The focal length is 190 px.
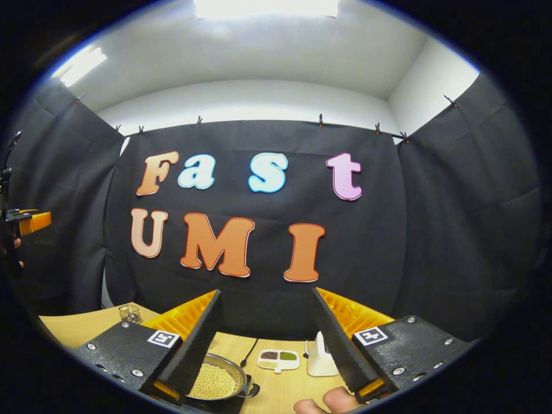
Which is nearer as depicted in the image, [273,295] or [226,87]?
[273,295]

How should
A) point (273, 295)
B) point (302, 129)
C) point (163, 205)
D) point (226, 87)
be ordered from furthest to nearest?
point (226, 87)
point (302, 129)
point (163, 205)
point (273, 295)

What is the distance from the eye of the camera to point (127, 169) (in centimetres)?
93.6

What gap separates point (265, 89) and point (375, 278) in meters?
2.215

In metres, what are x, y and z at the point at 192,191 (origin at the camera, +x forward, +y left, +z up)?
(0.878, 0.430, 0.095)

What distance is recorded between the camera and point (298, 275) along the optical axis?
77.4 cm

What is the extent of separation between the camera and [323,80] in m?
1.759

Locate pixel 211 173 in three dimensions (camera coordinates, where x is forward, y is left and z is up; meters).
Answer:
(0.899, 0.333, 0.200)

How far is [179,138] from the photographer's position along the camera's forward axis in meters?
0.997

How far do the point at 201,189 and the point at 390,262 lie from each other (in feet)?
3.445

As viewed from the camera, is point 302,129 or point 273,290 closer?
point 273,290

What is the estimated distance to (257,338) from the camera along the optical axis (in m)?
0.661

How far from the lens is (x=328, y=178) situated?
875 mm

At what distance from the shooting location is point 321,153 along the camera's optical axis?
3.018 feet

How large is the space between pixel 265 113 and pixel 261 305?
178.3 cm

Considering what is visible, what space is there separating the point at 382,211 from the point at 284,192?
511 mm

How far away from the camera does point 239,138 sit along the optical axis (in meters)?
0.967

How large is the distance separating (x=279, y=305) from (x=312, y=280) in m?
0.208

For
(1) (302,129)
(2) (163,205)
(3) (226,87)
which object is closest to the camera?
(2) (163,205)

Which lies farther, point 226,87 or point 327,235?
point 226,87

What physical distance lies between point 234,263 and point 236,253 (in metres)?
0.057

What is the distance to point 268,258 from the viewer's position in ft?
2.605

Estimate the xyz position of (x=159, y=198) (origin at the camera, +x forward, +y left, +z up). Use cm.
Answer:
(87.2, 64.3, 5.6)
